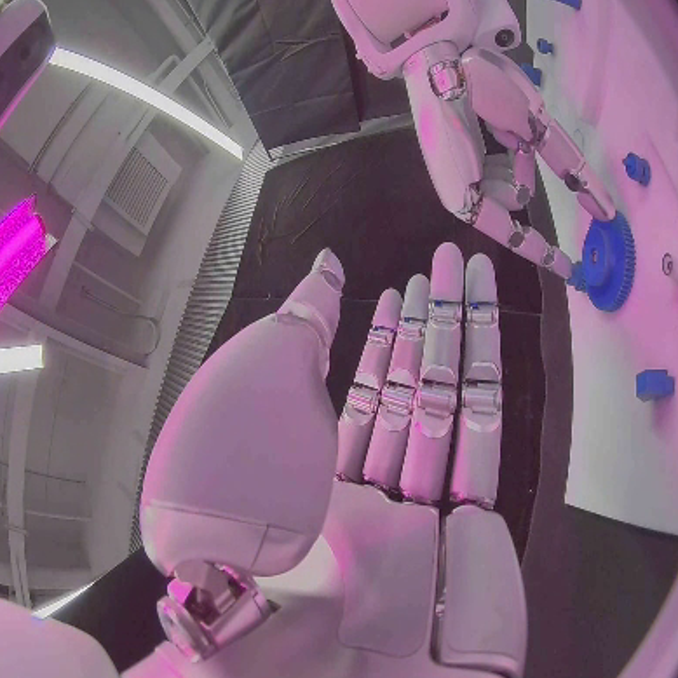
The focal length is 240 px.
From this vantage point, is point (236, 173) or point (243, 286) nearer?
point (243, 286)

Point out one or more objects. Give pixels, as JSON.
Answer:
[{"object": "blue gear", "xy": [603, 257]}, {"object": "white task board", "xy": [623, 429]}]

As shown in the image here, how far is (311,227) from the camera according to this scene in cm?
109.7

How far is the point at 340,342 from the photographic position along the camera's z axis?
82.4 cm

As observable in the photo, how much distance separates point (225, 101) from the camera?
1579mm

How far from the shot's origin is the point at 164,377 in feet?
4.77

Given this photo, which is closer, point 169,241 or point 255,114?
point 255,114

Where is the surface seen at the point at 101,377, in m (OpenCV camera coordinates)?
(-1.854, 0.239, 1.271)

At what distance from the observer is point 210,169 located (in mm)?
1931

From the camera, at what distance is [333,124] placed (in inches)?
47.02

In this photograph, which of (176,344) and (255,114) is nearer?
(255,114)

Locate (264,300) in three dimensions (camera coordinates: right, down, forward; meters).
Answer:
(-0.357, -0.149, 1.095)

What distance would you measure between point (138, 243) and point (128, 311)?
48.5 centimetres

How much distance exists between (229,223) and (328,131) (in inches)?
34.95

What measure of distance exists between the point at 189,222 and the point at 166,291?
1.861 ft

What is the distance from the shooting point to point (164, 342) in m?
1.52

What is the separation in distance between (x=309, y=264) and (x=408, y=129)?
0.76 m

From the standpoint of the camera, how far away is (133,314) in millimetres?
1476
